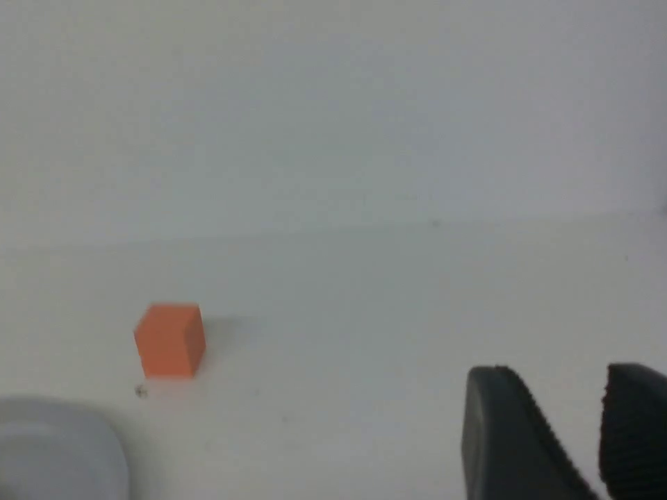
Q: Point (276,170) is how far from the camera?
(1) 278 millimetres (2) 194 millimetres (3) 574 millimetres (4) 400 millimetres
A: 3
Q: quick q: point (35,276) farther from cam than point (125,342)?
(1) Yes (2) No
A: 1
Q: I'd like the distance from the camera to point (190,86).
(1) 535 millimetres (2) 277 millimetres
A: 1
Q: In terms of distance to the camera, which is greater: point (247,214) or point (195,415)?
(1) point (195,415) (2) point (247,214)
A: 2
Q: the camera and point (234,321) less than 350 millimetres apart?
(1) No (2) Yes
A: 1
Q: Find the real distance, not the image one, between point (247,214) and point (234,321).
(1) 123 millimetres (2) 77 millimetres
A: 1
